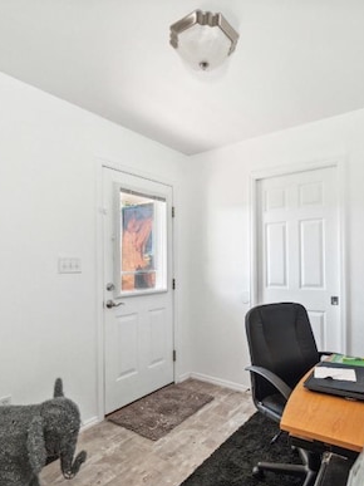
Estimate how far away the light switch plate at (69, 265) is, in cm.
233.8
